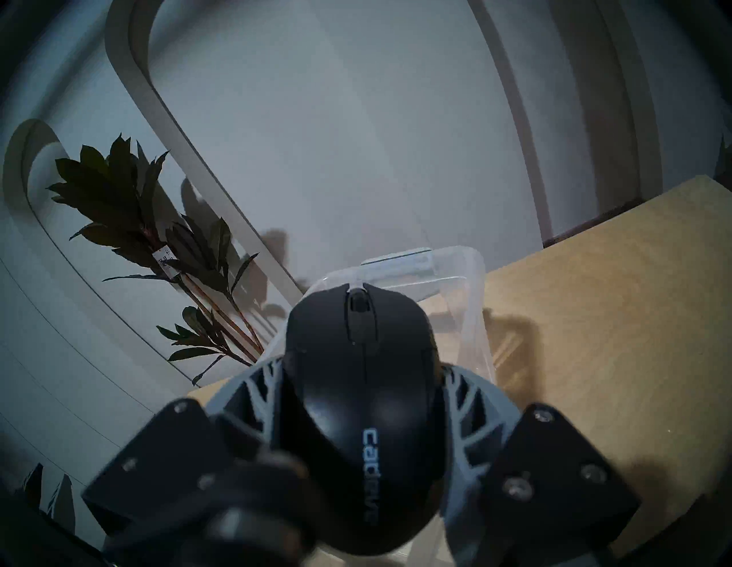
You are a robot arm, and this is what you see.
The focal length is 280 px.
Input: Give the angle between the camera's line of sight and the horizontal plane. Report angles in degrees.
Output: 31 deg
